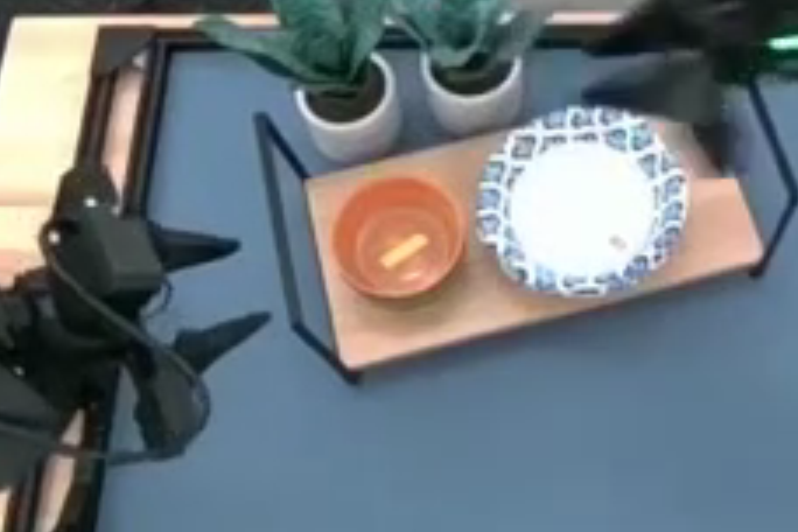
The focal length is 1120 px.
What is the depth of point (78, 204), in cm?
61.4
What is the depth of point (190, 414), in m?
0.623
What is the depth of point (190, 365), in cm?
64.8
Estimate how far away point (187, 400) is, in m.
0.626
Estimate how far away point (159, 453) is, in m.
0.632
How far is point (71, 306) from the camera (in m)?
0.613
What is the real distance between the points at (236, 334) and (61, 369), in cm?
10.0
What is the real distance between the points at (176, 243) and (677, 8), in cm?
34.3
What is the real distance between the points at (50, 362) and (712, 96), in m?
0.395
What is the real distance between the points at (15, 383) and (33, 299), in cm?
9.0
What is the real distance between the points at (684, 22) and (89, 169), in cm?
37.5
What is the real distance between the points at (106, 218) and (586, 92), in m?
0.282
